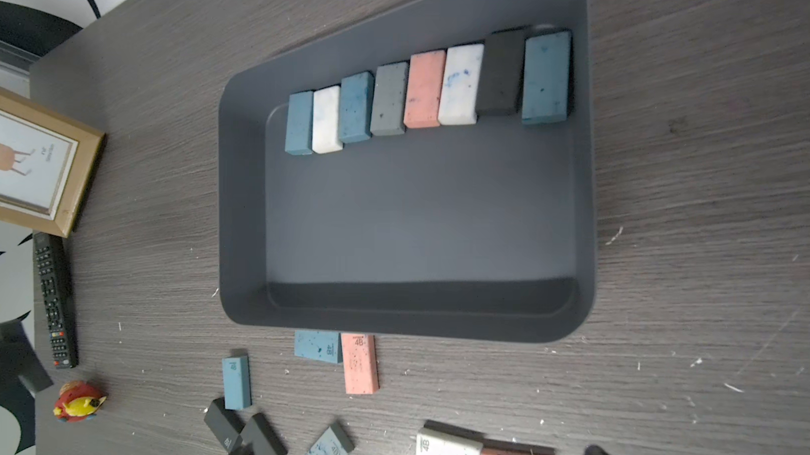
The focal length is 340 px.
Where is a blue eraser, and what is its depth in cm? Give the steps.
Pixel: (545, 49)
Edge pixels: (523, 76), (569, 78)
Apparent size = √((569 − 523)² + (78 − 76)²) = 46 px
Actual size ≈ 2.6 cm
Distance = focal length × actual size ÷ apparent size = 340 × 2.6 ÷ 46 = 19.2 cm
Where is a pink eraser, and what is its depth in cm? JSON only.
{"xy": [425, 74], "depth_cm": 22.8}
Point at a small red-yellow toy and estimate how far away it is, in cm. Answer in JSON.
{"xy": [79, 401], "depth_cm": 41.2}
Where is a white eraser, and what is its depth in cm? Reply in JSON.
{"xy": [462, 67], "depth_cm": 21.7}
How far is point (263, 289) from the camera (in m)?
0.305
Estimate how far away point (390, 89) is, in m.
0.240
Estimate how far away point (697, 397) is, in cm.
17.4
